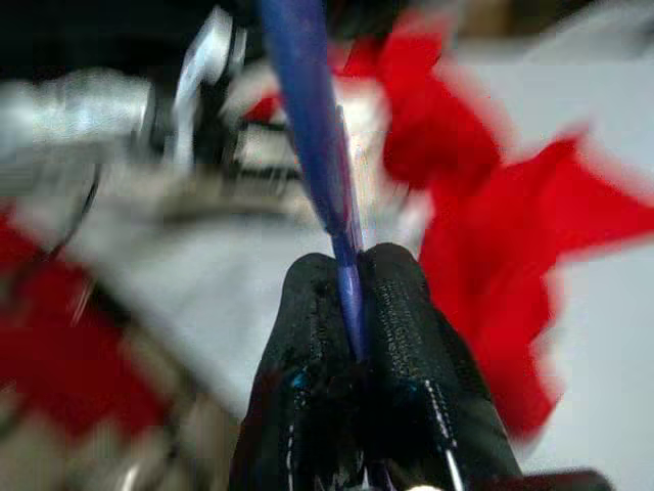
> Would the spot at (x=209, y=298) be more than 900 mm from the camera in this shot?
No.
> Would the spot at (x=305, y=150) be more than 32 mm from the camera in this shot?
Yes.
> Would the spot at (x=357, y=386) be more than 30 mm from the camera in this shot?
Yes.
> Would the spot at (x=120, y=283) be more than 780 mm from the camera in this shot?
No.
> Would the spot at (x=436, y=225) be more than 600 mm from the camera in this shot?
No.
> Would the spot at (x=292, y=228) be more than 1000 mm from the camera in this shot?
No.
